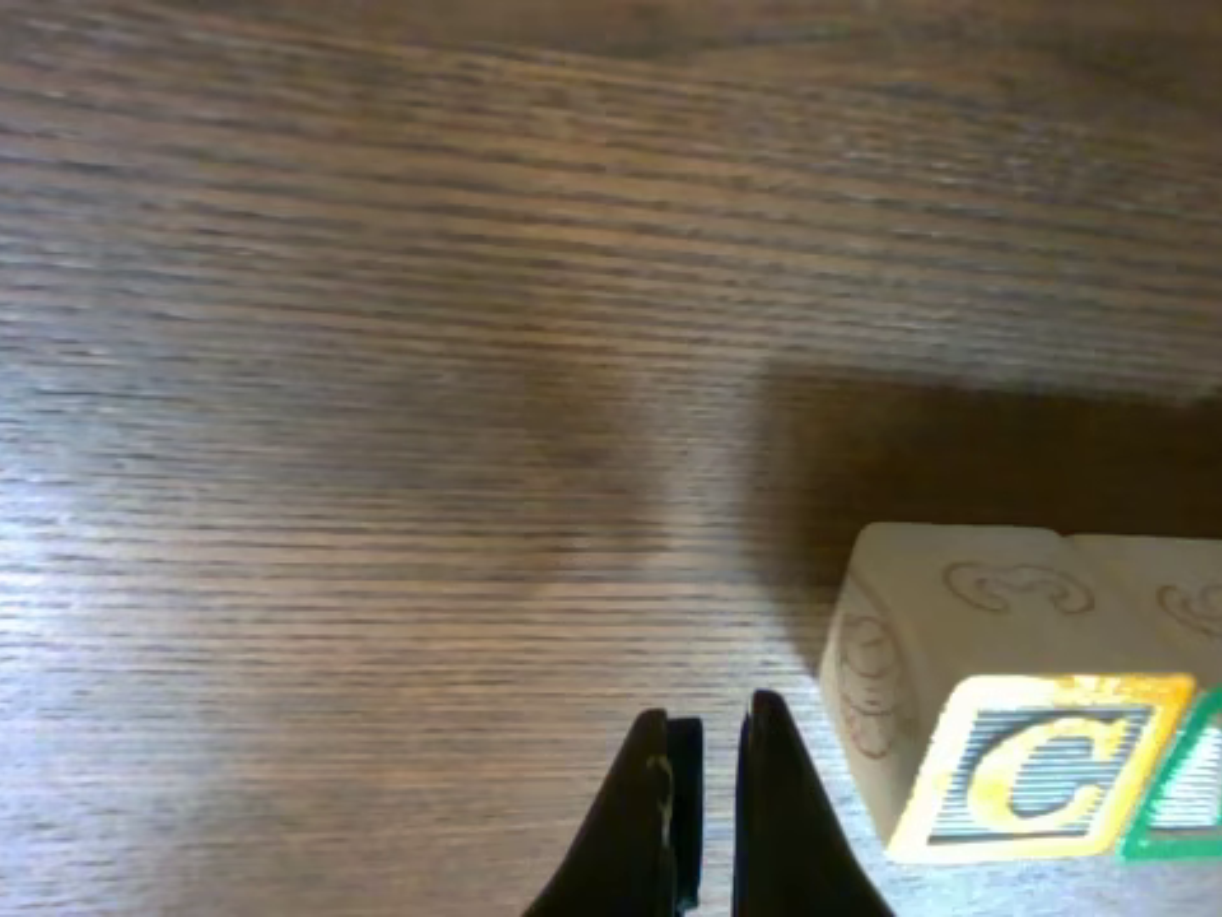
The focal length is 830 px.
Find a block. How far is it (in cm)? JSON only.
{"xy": [1006, 696], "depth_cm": 8.7}
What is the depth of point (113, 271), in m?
0.083
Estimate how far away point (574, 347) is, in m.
0.094
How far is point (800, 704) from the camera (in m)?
0.125
